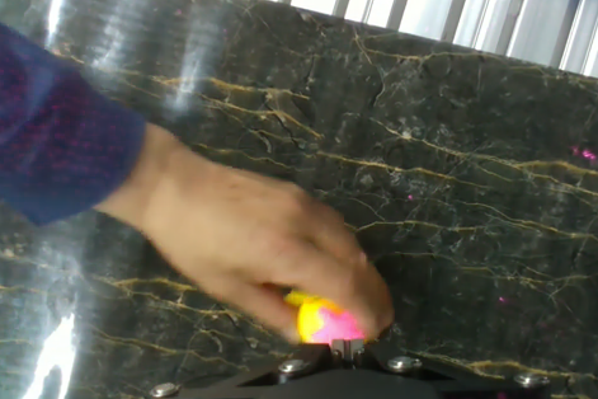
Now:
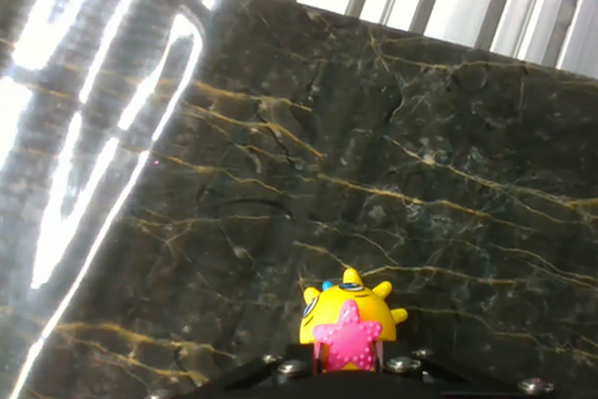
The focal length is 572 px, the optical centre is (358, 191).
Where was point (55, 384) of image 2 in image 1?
[120, 327]
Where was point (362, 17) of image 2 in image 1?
[347, 16]
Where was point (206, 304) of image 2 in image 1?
hidden
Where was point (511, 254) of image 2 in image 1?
[472, 208]
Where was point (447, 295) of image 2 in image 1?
[424, 241]
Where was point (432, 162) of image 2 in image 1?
[409, 137]
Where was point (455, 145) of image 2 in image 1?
[427, 123]
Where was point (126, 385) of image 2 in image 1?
[177, 323]
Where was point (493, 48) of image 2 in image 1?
[455, 40]
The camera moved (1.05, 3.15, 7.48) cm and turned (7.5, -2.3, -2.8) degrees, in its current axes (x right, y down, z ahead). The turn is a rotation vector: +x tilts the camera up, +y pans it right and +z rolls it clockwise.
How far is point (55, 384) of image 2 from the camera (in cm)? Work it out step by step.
Match in image 1: (120, 327)
Lens distortion: small
Without the rotation = (120, 327) rotated by (-7.5, 2.3, 2.8) degrees = (129, 394)
Parallax in x = 129 - 55 = 74 px
Pixels from centre = 129 - 358 = -229 px
Depth = (focal length * move right - pixels from centre * move ahead) / parallax = (572 * 1.05 - (-229) * 7.48) / 74 = (600.6 - (-1712.92)) / 74 = 2313.52 / 74 = 31.3 cm
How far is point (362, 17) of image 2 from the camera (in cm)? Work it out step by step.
Match in image 1: (347, 16)
Lens distortion: small
Without the rotation = (347, 16) rotated by (-7.5, 2.3, 2.8) degrees = (376, 95)
Parallax in y = 95 - 17 = 78 px
Pixels from centre = 95 - 191 = -96 px
Depth = (focal length * move down - pixels from centre * move ahead) / parallax = (572 * 3.15 - (-96) * 7.48) / 78 = (1801.8 - (-718.08)) / 78 = 2519.88 / 78 = 32.3 cm
